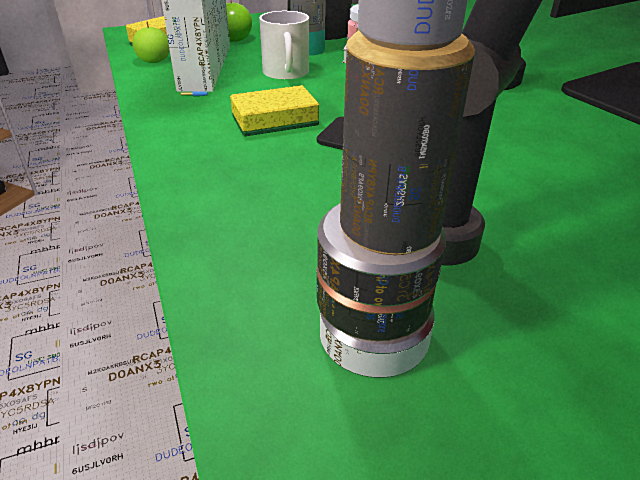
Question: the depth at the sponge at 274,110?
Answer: 66.7 centimeters

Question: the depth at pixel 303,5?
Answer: 87.1 centimeters

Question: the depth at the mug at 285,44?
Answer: 77.3 centimeters

